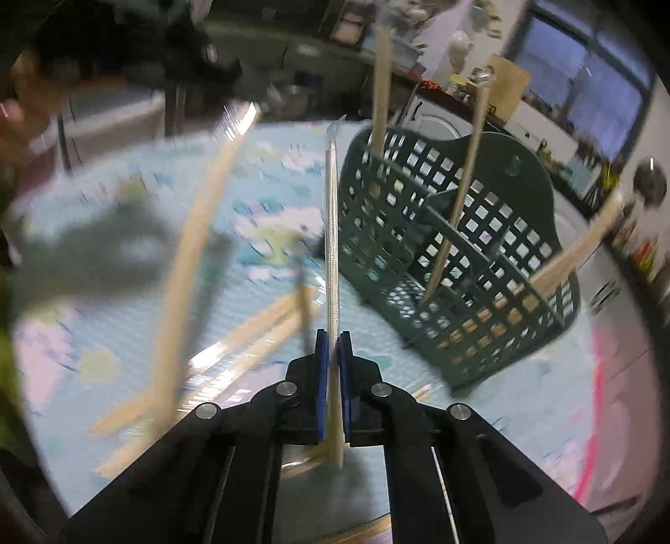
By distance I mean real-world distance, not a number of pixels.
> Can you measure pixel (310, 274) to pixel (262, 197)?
~11.4 cm
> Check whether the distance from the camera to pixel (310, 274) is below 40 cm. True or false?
true
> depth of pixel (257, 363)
~15.0 cm
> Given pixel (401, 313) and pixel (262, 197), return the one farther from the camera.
pixel (262, 197)
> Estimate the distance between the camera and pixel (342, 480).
~11.4 cm
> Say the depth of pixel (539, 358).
~22.2 cm
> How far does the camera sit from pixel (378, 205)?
~16.8 cm
